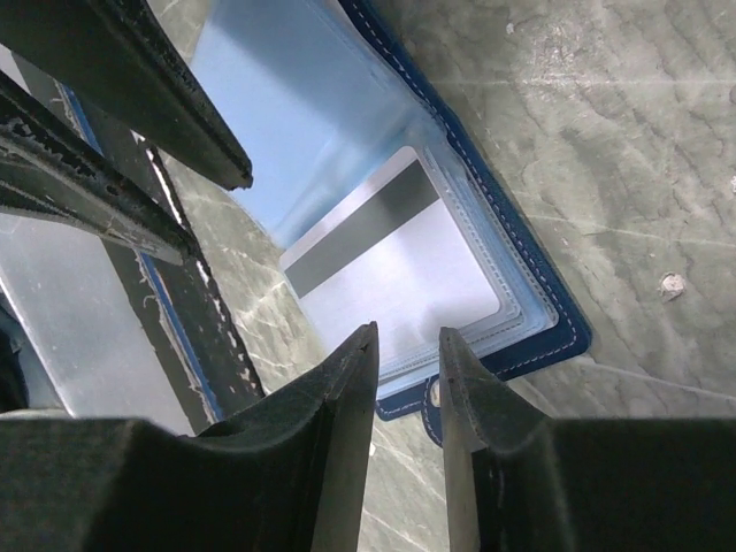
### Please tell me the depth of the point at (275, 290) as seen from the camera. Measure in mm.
241 mm

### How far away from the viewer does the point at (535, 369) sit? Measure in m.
0.148 m

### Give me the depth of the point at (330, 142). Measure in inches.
6.3 in

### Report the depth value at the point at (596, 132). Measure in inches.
4.5 in

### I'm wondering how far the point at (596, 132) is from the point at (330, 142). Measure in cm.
8.1 cm

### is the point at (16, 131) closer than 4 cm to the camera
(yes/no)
no

